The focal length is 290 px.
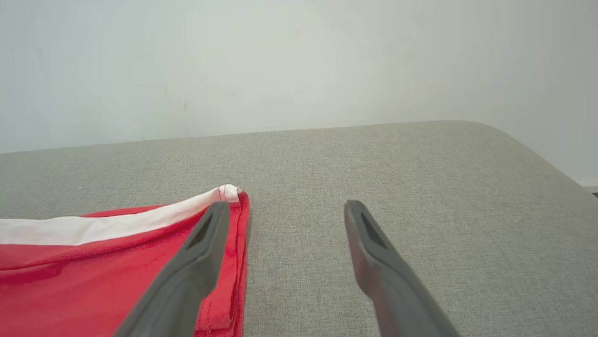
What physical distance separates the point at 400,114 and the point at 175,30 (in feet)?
1.553

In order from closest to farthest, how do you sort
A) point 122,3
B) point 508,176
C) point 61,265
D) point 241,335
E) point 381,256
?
point 381,256 → point 241,335 → point 61,265 → point 508,176 → point 122,3

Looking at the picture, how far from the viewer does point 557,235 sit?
25.1 cm

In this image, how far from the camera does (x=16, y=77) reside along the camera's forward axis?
567 mm

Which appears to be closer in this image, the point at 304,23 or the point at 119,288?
the point at 119,288

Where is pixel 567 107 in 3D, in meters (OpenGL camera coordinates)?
(0.579, 0.132, -0.616)

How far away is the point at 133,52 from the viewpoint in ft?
1.804

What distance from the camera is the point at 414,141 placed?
1.319ft

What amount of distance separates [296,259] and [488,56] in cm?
57.8

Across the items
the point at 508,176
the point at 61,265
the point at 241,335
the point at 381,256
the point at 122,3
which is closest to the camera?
the point at 381,256

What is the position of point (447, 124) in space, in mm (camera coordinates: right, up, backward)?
(233, 69, -458)

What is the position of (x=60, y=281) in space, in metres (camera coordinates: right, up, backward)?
(-0.181, -0.086, -0.208)

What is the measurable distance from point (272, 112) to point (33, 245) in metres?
0.461

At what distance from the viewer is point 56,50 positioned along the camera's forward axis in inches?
21.42

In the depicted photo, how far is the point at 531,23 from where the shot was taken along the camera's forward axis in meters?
0.534

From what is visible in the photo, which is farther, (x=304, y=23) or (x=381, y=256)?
(x=304, y=23)

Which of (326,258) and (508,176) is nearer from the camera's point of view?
(326,258)

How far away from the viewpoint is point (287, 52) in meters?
0.555

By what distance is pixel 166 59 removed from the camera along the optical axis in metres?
0.559

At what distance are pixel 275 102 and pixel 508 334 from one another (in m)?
0.522

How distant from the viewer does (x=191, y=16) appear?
1.715ft

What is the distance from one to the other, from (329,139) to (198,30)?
0.336 m

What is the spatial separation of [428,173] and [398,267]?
0.279m
